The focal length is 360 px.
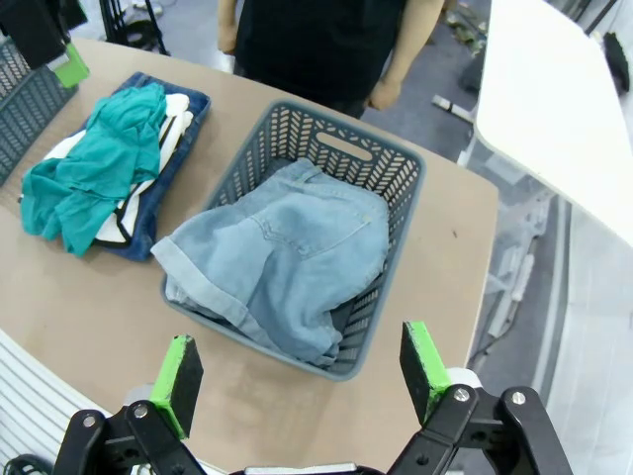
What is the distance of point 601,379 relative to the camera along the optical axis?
3.445ft

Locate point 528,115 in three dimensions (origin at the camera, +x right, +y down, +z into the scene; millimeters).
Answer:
(512, -317, 723)

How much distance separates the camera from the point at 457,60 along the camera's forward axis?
205.4cm

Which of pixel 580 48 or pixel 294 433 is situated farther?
pixel 580 48

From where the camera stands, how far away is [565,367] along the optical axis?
51.08 inches

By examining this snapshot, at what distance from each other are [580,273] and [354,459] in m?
1.645

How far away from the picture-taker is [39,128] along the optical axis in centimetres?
50.6

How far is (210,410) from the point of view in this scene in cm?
41.6

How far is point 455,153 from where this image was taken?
5.687 feet

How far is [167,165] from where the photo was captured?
488 millimetres

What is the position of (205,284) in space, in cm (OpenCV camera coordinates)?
(-10.7, 3.6, 33.2)

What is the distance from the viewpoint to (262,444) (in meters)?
0.410

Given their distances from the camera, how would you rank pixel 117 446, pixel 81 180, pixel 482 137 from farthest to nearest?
pixel 482 137 > pixel 81 180 > pixel 117 446

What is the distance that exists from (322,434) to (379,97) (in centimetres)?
75.1

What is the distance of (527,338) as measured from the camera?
1445mm

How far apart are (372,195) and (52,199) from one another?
45.3 cm

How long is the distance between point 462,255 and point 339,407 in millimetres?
302

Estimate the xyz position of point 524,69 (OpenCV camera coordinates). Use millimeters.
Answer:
(581, -495, 800)

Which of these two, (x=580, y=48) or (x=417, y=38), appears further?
(x=580, y=48)

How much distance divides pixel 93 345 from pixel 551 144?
0.984 m

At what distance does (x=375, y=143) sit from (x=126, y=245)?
36.1 cm

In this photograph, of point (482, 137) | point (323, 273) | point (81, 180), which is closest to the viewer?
point (323, 273)

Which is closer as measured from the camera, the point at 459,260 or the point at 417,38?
the point at 459,260
